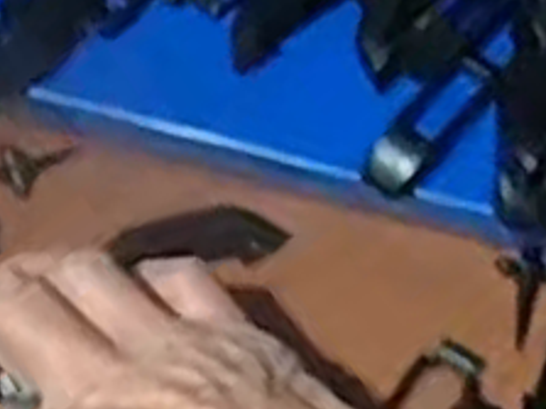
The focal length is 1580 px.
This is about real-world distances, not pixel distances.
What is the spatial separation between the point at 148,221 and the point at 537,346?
119mm

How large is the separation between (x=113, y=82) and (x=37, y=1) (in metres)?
0.035

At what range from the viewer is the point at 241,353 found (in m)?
0.383

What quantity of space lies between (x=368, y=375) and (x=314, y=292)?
0.106 feet

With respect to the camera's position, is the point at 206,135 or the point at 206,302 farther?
the point at 206,135

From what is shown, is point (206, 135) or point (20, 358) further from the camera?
point (206, 135)

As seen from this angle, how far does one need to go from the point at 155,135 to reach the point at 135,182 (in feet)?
0.052

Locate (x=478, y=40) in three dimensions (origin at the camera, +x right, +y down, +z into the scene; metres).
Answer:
(0.061, -0.049, 0.489)

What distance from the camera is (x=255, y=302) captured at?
1.542 feet

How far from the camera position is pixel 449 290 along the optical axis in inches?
18.61

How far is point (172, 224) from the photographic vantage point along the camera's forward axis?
0.476 meters

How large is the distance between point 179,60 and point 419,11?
7.4 centimetres

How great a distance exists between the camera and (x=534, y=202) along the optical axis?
1.501ft

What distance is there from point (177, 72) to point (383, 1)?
0.066 metres

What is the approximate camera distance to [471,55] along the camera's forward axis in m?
0.491

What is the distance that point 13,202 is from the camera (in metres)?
0.487

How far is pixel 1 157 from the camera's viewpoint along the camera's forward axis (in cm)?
49.2

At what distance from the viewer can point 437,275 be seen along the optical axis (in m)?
0.477

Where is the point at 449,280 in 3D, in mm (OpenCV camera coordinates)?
(51, 23, 476)

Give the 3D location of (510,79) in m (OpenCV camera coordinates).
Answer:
(0.069, -0.037, 0.484)
